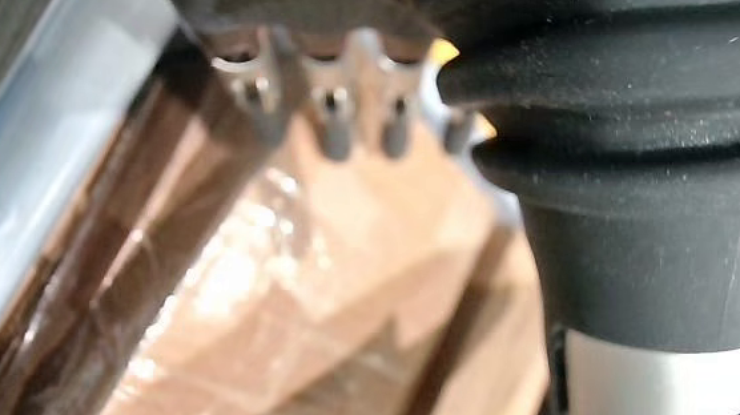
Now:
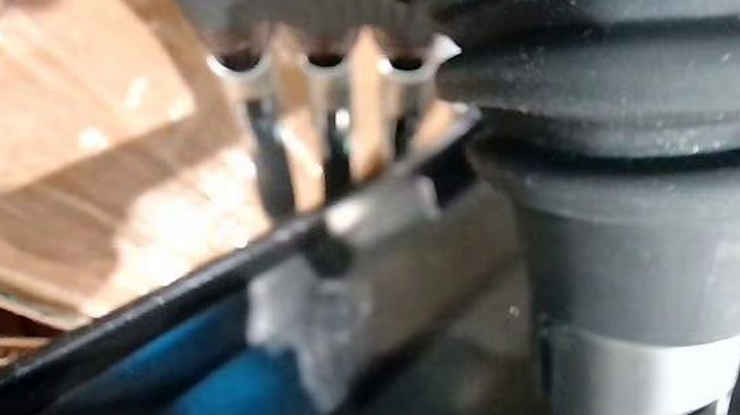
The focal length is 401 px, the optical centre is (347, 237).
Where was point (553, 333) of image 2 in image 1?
on the gripper
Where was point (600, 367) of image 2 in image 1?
on the gripper
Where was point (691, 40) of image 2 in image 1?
on the gripper
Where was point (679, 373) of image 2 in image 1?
on the gripper
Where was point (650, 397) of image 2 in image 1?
on the gripper
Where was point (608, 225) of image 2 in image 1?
on the gripper
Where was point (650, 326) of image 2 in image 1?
on the gripper
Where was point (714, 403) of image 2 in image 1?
on the gripper
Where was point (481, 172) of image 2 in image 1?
on the gripper
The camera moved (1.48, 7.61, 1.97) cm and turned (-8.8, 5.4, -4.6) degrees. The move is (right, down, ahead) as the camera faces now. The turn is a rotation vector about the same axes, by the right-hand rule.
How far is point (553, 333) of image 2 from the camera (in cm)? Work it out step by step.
Match in image 1: it moves with the camera, so can't triangulate
Depth ≈ 6.4 cm
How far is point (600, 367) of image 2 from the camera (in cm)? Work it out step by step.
Match in image 1: it moves with the camera, so can't triangulate
Depth ≈ 5.9 cm
